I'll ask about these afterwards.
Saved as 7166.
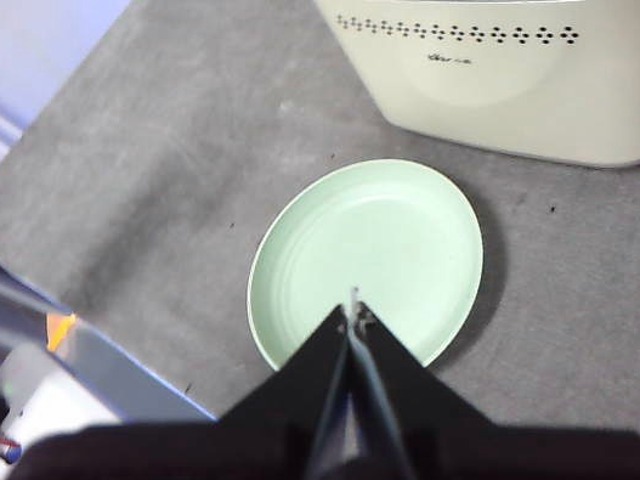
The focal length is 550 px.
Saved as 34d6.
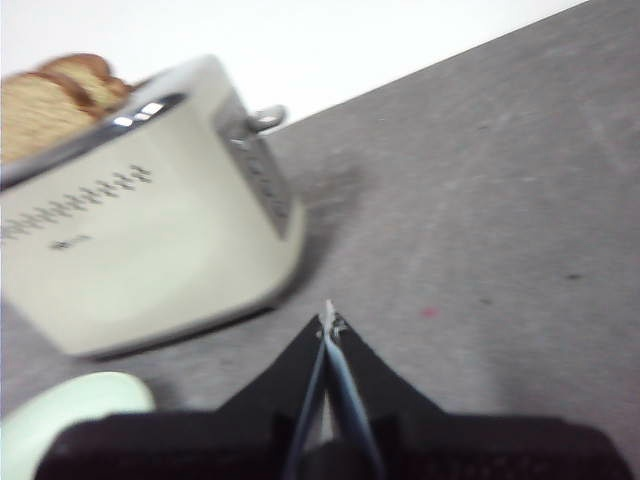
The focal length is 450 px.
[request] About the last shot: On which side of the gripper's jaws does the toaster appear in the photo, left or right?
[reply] left
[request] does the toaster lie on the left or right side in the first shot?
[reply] right
